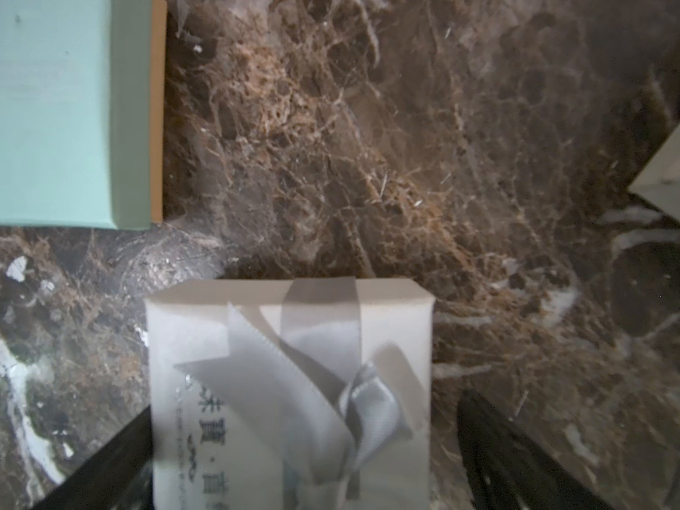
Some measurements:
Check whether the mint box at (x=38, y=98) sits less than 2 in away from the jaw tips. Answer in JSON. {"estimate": false}
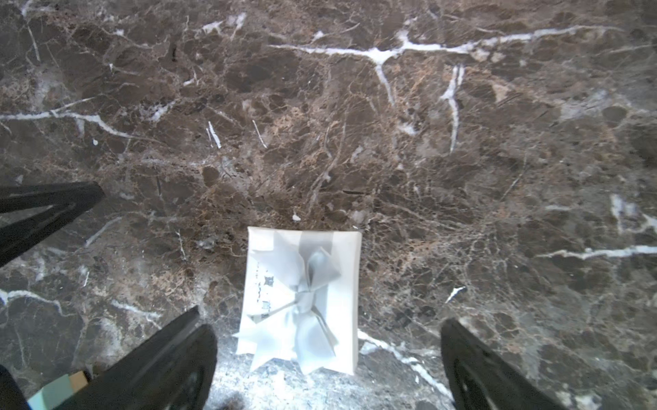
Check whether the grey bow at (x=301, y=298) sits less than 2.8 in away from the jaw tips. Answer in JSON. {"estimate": true}
